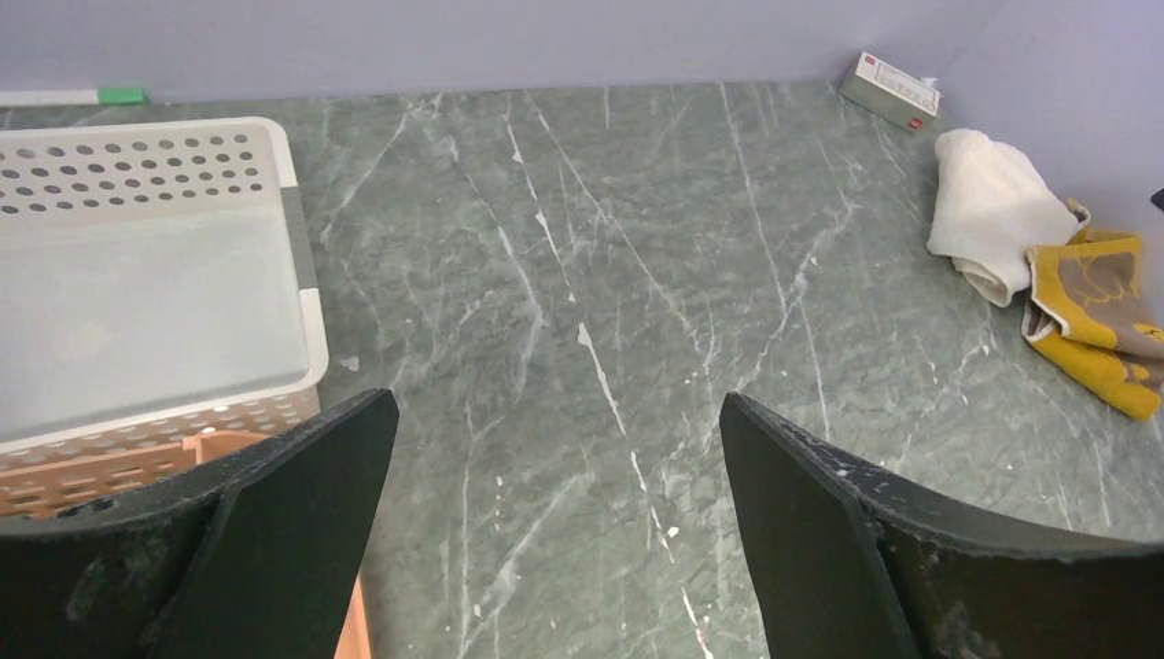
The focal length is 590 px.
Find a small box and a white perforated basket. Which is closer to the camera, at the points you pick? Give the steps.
Small box: at (879, 88), depth ≈ 70.9 cm
White perforated basket: at (151, 209), depth ≈ 42.7 cm
Depths: 42.7 < 70.9
Answer: white perforated basket
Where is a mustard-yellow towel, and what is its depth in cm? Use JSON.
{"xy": [1089, 326], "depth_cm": 58.0}
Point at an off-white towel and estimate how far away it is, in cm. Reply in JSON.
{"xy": [999, 216], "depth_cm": 61.3}
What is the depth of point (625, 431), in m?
0.450
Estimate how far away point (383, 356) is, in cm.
43.2
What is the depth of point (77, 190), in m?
0.396
